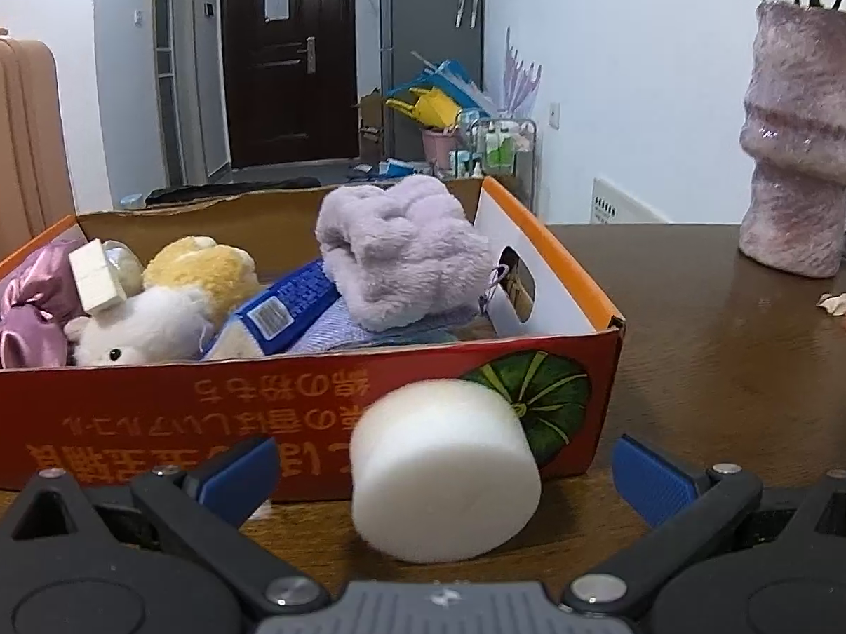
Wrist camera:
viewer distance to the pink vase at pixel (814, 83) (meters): 0.319
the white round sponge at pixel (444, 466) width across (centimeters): 5.6
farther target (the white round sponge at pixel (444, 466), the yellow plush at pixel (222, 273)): yellow plush
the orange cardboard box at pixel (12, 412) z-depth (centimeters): 15.0
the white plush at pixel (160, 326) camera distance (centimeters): 23.4
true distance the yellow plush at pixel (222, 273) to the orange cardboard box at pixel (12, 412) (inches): 5.4
